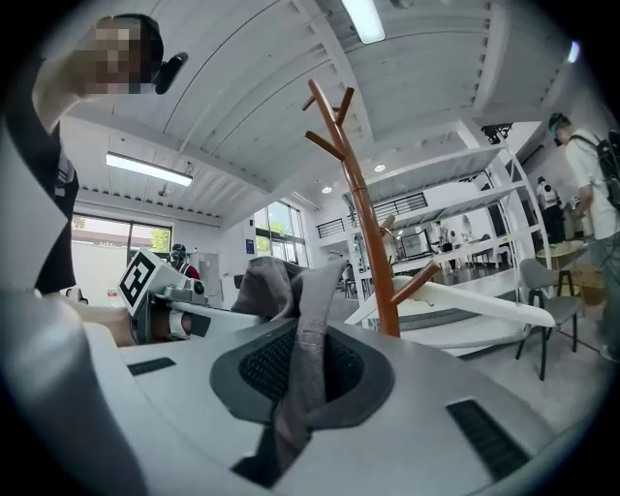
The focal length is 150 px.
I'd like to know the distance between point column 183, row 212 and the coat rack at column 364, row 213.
13.3 ft
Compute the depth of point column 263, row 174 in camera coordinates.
8.2 ft
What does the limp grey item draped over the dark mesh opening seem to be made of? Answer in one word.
Fabric
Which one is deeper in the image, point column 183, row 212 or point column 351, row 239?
point column 183, row 212
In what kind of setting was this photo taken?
A large indoor workspace
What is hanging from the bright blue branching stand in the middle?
The stand is brown, and nothing hangs from it
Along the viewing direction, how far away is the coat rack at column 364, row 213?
0.8 ft
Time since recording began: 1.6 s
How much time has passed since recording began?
1.6 seconds have passed since recording began.
